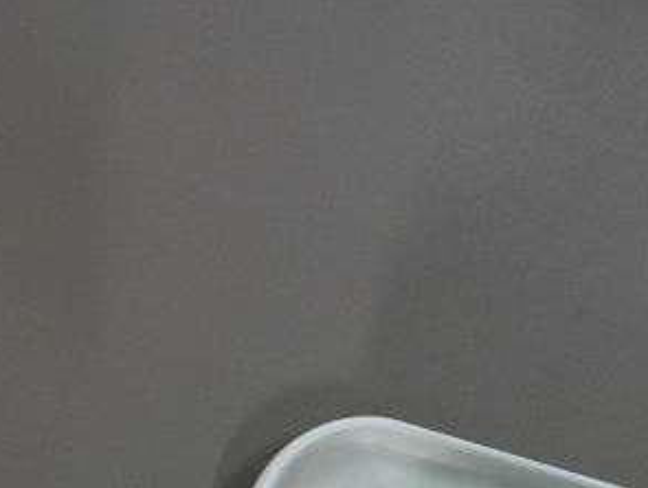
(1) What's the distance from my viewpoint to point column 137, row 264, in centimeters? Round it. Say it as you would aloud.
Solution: Twenty-eight centimetres.
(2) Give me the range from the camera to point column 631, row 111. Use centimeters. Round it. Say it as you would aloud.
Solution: Thirty-three centimetres.
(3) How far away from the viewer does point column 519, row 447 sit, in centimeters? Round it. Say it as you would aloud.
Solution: Thirty centimetres.
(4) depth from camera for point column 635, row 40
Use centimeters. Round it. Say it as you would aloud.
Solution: Thirty-three centimetres.
